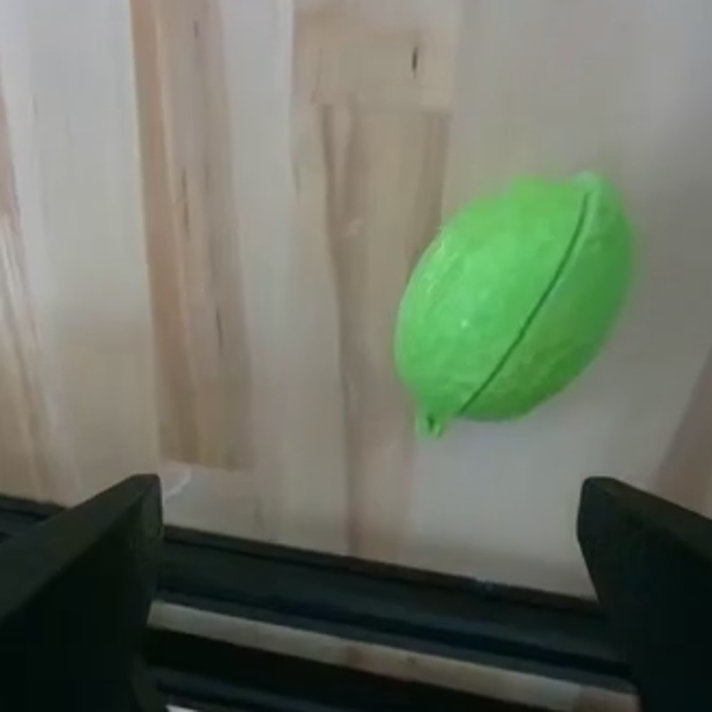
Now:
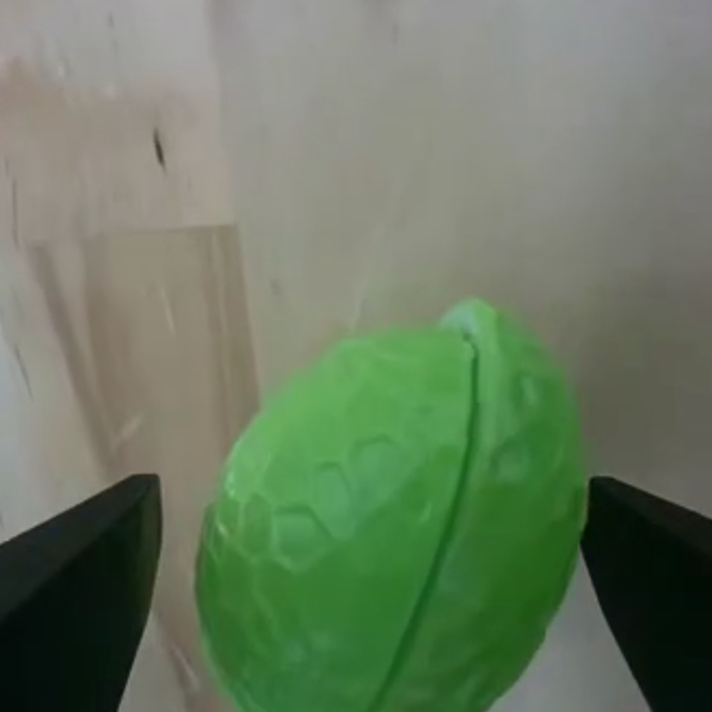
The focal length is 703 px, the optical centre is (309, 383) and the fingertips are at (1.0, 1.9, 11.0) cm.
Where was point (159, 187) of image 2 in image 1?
[409, 82]
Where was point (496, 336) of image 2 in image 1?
[599, 188]
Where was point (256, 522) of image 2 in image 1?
[449, 261]
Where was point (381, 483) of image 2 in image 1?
[524, 247]
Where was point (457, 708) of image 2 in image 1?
[542, 377]
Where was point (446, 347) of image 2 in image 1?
[570, 190]
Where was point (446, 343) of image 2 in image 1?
[570, 188]
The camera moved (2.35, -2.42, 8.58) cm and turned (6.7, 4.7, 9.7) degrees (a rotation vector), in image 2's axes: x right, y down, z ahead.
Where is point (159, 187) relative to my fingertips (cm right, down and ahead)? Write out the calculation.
Match in image 1: (409, 82)
Lens distortion: small
With the camera's turn undone = (409, 82) rotated by (-6.7, -4.7, -9.7) degrees = (305, 169)
Shift in x = 305 - 159 = 146 px
Pixels from centre = 305 - 309 = -4 px
Depth = (focal length · move right - pixels from centre · move ahead) / shift = (703 · 2.35 - (-4) · 8.58) / 146 = (1652.05 - (-34.32)) / 146 = 1686.37 / 146 = 11.6 cm
Right of the camera = (x - centre x) · depth / focal length = (159 - 309) · 11.6 / 703 = -2.5 cm
Down from the camera = (y - centre y) · depth / focal length = (187 - 383) · 11.6 / 703 = -3.2 cm
Offset = (right, down, depth) - fingertips = (-2.5, -3.2, 11.6) - (1.0, 1.9, 11.0) = (-3.5, -5.1, 0.6) cm
Between the fingers? no
